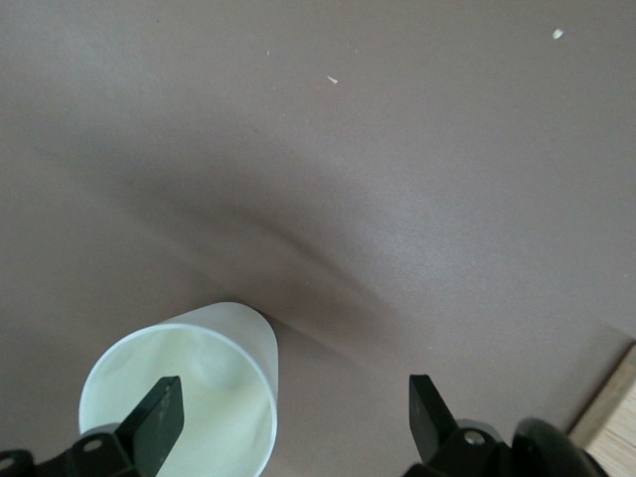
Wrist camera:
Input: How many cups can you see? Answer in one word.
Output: One
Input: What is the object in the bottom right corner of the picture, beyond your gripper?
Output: It is the corner of a light-coloured wooden board or block.
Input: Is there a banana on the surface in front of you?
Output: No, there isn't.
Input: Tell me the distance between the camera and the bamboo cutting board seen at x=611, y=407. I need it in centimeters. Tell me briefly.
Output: Close to 20.4cm.
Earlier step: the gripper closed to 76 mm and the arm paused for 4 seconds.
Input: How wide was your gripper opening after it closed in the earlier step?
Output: My gripper opening was 76 mm.
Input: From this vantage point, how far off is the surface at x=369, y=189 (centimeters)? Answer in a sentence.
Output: The surface at x=369, y=189 sits about 21.3cm away.
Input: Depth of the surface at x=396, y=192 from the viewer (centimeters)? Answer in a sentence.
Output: I'd say 21.3cm.
